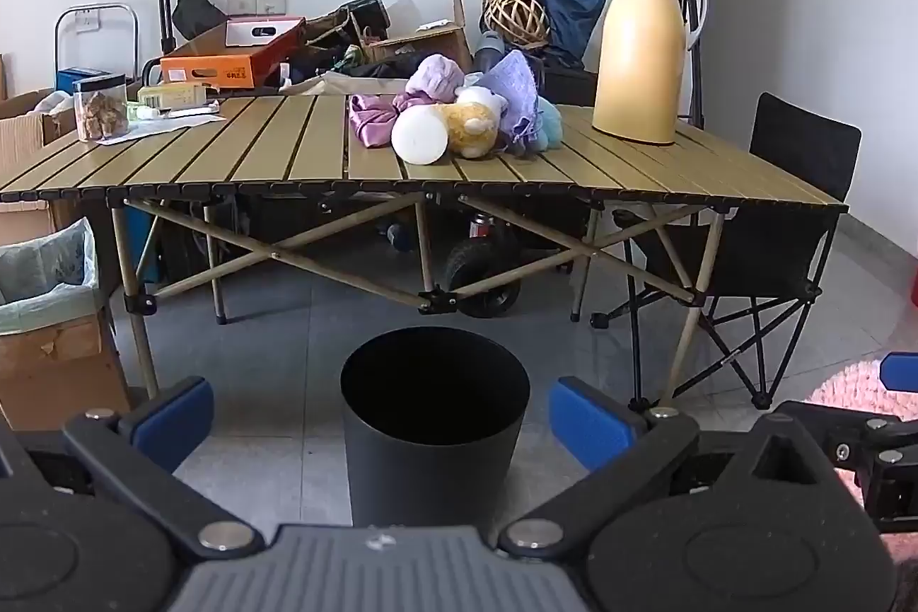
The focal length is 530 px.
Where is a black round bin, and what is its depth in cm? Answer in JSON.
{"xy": [434, 423], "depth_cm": 72.8}
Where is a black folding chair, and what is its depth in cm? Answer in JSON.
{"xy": [776, 239], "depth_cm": 81.8}
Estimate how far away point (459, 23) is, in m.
1.240
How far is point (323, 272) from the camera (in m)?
0.630
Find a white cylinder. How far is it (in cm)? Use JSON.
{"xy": [420, 136], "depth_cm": 54.2}
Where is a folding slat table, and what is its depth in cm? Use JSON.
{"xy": [274, 165], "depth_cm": 55.7}
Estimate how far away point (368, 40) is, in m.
1.219
